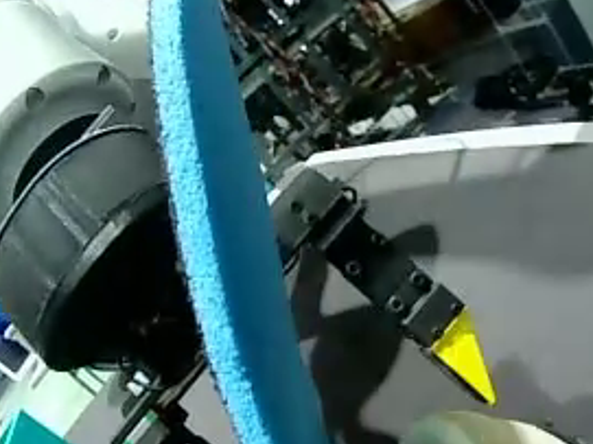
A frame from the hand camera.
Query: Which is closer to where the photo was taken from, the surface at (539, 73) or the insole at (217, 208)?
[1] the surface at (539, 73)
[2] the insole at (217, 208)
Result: [2] the insole at (217, 208)
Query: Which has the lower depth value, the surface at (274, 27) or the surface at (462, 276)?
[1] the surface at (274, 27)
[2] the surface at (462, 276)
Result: [2] the surface at (462, 276)
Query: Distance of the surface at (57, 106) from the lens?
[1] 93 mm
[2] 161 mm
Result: [2] 161 mm
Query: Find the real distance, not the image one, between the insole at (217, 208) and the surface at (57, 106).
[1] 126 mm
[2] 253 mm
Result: [1] 126 mm
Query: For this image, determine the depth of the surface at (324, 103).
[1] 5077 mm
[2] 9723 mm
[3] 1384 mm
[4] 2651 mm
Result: [4] 2651 mm
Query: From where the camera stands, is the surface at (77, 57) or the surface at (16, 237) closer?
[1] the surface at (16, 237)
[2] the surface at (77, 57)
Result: [1] the surface at (16, 237)
